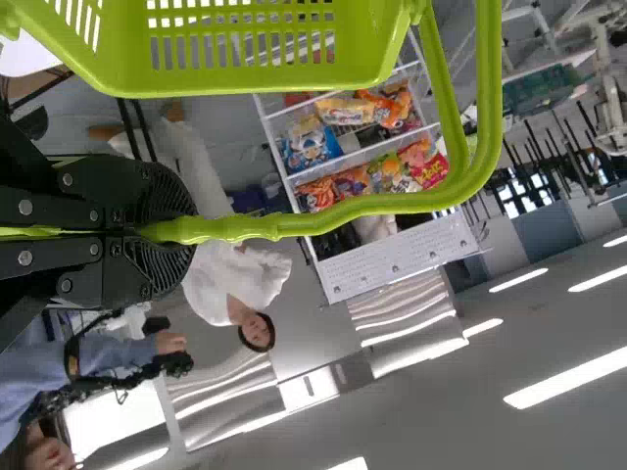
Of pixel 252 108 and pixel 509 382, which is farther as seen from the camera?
pixel 509 382

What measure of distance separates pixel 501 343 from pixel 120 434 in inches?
192.92

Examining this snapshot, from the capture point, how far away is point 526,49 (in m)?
3.294

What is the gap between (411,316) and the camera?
3769mm

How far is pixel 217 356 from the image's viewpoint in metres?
3.797

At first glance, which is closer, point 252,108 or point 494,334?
point 252,108

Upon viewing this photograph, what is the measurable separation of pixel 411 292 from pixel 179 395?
2480 mm

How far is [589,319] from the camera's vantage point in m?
4.036

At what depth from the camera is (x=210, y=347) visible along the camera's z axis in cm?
380.9

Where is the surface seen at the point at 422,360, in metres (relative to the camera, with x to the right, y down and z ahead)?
(1.092, 1.288, 3.809)

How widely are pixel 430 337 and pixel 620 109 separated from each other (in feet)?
8.372

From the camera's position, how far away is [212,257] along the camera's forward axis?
2.228m

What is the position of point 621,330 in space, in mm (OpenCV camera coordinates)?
(2831, 911, 3492)

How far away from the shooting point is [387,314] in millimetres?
3765

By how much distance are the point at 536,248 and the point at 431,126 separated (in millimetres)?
8878

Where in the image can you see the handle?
(294, 226)

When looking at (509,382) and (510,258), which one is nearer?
(509,382)

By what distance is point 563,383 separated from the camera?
2851 millimetres
